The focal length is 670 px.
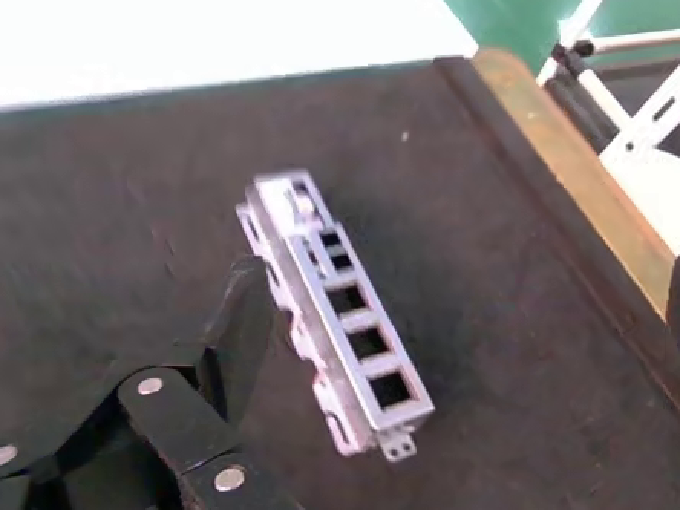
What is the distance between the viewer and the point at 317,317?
269 millimetres

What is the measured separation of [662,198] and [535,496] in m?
0.278

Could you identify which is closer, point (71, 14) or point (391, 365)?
point (391, 365)

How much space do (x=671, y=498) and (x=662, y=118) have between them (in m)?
0.325

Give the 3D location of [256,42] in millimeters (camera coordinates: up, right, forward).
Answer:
(124, -47, 395)

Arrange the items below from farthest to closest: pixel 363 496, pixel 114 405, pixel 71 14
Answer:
pixel 71 14 > pixel 363 496 > pixel 114 405

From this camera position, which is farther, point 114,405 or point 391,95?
point 391,95

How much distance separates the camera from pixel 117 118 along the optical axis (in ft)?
1.049

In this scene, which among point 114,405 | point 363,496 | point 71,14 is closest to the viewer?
point 114,405

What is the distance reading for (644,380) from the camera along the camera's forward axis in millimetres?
310

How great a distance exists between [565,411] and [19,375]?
22.0cm

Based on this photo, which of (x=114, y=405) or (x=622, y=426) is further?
(x=622, y=426)

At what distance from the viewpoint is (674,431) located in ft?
0.986

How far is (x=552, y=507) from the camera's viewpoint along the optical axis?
26.6 centimetres

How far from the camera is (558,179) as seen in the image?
0.369m

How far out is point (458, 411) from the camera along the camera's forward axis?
0.282 m

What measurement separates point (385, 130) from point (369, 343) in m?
0.137

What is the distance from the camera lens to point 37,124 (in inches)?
11.98

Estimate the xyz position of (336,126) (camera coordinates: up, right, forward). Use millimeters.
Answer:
(68, -1, 356)

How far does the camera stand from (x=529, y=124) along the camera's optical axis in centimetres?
38.9

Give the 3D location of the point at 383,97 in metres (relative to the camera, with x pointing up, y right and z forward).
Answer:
(0.090, 0.026, 0.377)

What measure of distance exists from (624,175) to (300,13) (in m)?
0.248

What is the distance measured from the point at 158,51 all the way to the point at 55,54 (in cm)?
4.9
